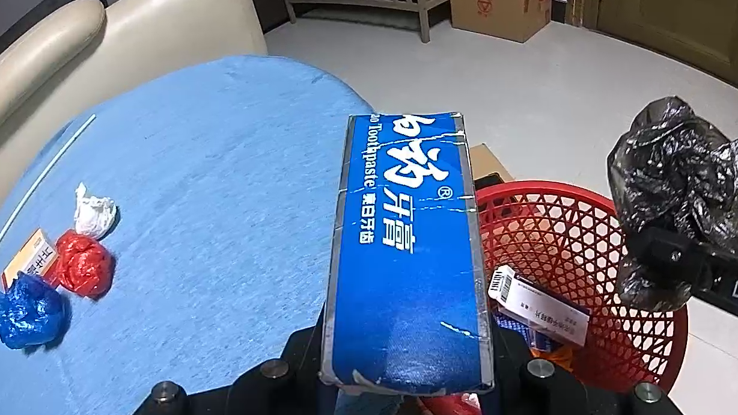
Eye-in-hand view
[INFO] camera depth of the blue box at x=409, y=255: 9.0 centimetres
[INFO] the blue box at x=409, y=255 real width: 3.7 centimetres
